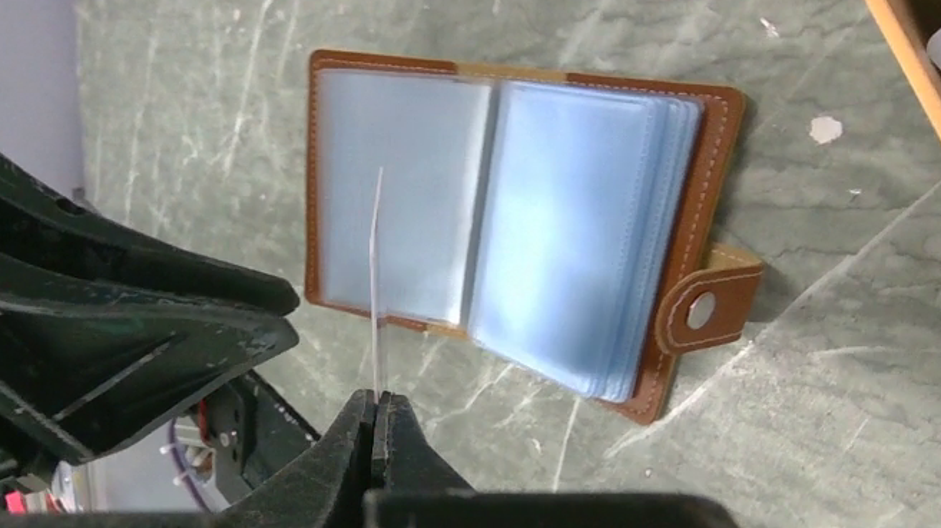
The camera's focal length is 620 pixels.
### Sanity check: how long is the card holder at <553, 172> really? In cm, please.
The longest visible dimension of the card holder at <553, 172> is 16.1 centimeters.

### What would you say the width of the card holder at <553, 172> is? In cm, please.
For the card holder at <553, 172>, the width is 9.9 centimeters.

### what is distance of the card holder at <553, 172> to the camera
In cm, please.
Looking through the camera, the card holder at <553, 172> is about 19.7 centimeters away.

